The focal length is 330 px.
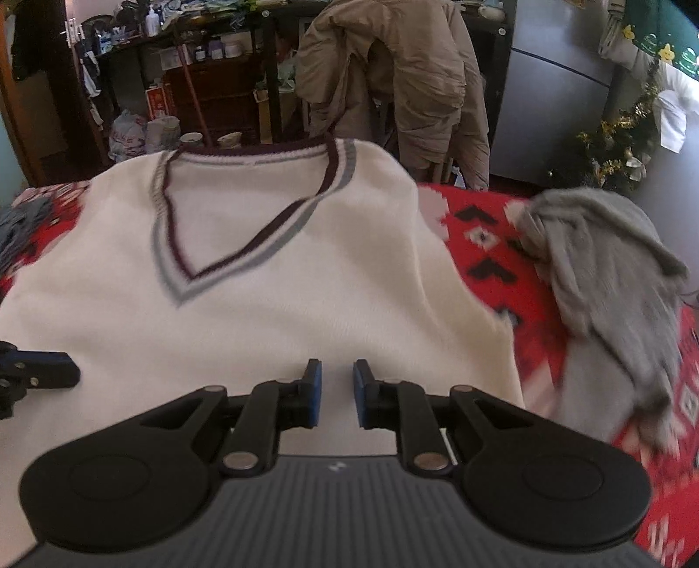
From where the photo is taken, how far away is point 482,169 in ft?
2.724

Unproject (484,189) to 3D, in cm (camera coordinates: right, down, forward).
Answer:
(43.8, -29.2, 85.8)

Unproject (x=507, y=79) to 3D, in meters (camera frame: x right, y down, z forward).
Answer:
(0.664, -0.810, 0.934)

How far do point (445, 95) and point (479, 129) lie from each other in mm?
189

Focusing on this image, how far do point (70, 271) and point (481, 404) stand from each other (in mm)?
320

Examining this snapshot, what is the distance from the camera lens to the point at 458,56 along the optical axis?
1.933ft

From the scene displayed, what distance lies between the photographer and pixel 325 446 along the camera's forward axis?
14.4 centimetres

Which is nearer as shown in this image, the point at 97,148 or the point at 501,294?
the point at 501,294

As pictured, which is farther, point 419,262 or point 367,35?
point 367,35

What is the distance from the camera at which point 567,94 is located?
2.907ft

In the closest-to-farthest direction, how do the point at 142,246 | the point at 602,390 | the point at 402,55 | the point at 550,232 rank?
the point at 602,390 < the point at 550,232 < the point at 142,246 < the point at 402,55

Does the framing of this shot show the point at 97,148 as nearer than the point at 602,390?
No

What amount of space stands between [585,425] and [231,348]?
213mm

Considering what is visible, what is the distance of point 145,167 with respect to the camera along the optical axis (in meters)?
0.285

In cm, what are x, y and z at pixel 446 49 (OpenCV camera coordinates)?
(25.7, -55.8, 57.5)

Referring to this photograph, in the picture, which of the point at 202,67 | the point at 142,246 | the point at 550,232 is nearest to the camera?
the point at 550,232

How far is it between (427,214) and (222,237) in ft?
0.582

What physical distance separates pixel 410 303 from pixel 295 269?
0.082 meters

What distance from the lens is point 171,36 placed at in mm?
1096

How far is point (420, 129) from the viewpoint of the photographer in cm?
76.3

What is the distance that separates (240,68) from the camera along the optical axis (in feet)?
3.983

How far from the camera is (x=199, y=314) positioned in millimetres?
198

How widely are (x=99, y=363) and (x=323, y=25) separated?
2.904ft
